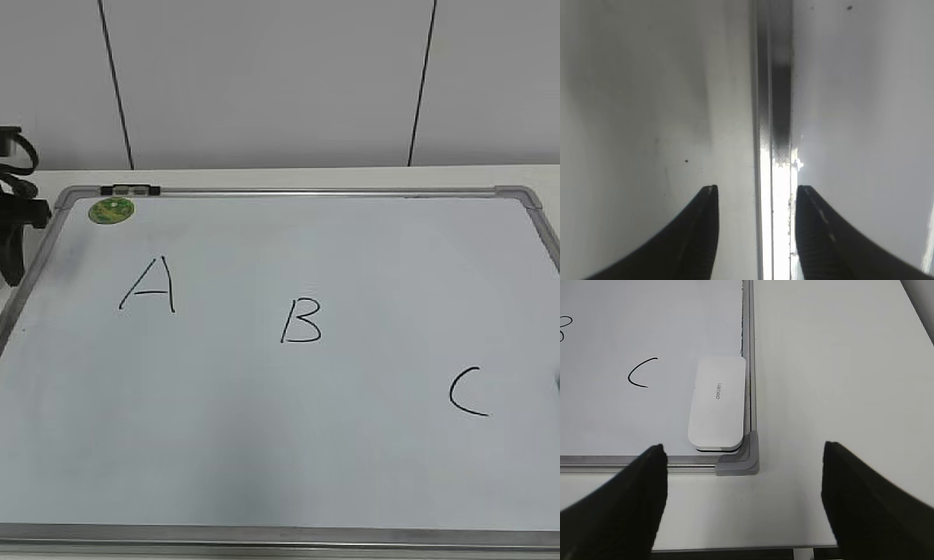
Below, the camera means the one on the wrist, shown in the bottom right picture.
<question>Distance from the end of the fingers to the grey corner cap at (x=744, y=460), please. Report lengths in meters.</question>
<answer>0.22</answer>
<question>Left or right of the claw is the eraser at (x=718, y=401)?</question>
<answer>left</answer>
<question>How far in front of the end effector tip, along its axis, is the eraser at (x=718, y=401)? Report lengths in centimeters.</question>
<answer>23</answer>
